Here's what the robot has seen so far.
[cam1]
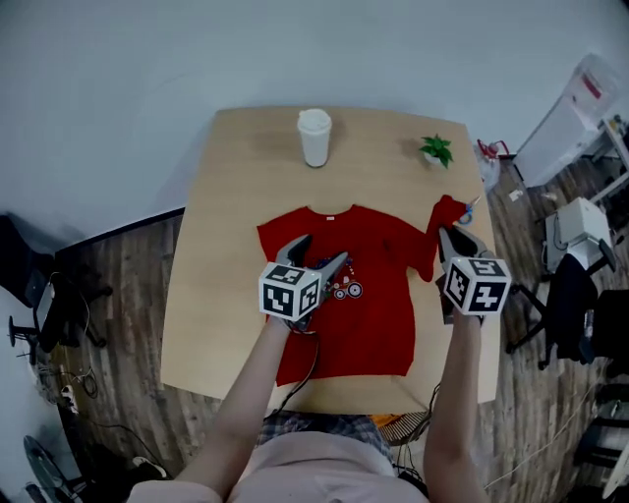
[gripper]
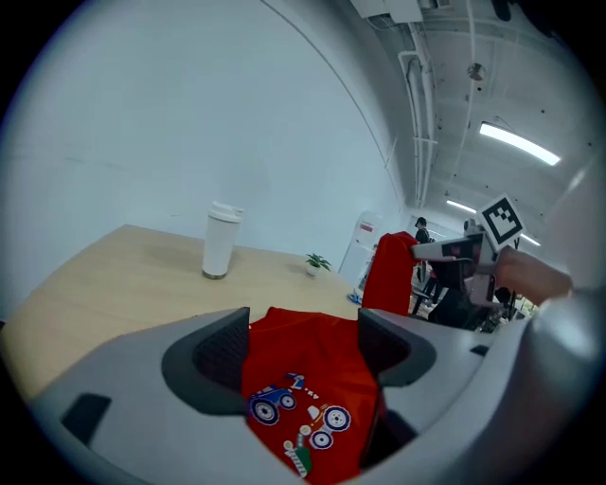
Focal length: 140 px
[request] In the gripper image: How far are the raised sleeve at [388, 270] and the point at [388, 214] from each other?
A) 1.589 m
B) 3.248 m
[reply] B)
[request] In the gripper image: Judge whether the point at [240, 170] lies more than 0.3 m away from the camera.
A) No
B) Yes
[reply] B)
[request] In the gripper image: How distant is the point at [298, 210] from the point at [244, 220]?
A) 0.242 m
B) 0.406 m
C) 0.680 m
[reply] B)
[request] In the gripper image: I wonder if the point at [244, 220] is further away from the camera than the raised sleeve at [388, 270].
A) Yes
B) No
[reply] A)
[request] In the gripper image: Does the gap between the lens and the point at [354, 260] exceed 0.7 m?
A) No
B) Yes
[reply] B)
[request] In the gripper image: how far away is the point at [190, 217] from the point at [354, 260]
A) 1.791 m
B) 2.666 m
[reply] A)
